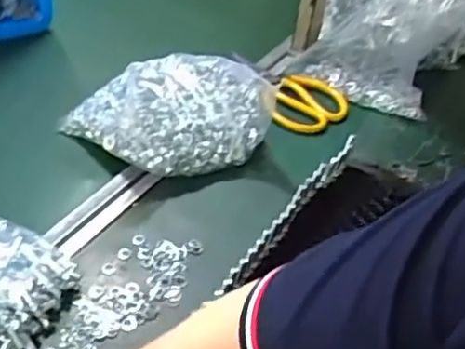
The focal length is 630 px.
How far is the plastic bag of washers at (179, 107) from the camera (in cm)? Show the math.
Opposite edges: (61, 119), (266, 133)
Actual span ≈ 24.7 cm
Span in the image = sqrt((266 - 61)^2 + (133 - 119)^2) = 205 px
Distance from the camera = focal length * actual span / span in the image = 630 * 24.7 / 205 = 75.9 cm
